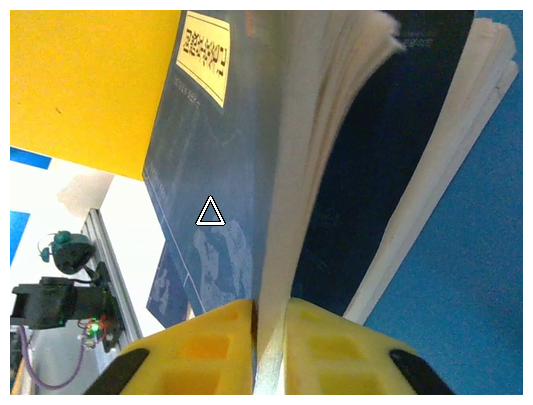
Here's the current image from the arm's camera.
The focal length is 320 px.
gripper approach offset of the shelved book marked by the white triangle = 0.054 meters.
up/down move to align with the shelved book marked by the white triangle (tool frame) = Up 0.006 meters.
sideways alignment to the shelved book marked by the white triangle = Left 0.026 meters.
